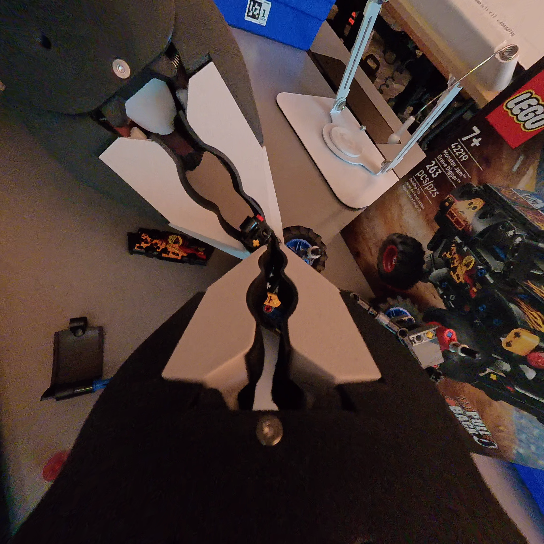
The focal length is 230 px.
(1) Point 260,427 and point 530,104: which one is nearer to the camera?
Solution: Point 260,427.
(2) Is the camera more than 10 cm away from point 455,373? (Y/N)
Solution: Y.
(3) What's the camera's distance to point 254,11? Report lengths in centimetres. Roughly is fine.
Solution: 37 cm.
(4) Guess how far point 18,130 is from the lens. Report lengths in centimetres. Roughly is fine.
Solution: 18 cm.
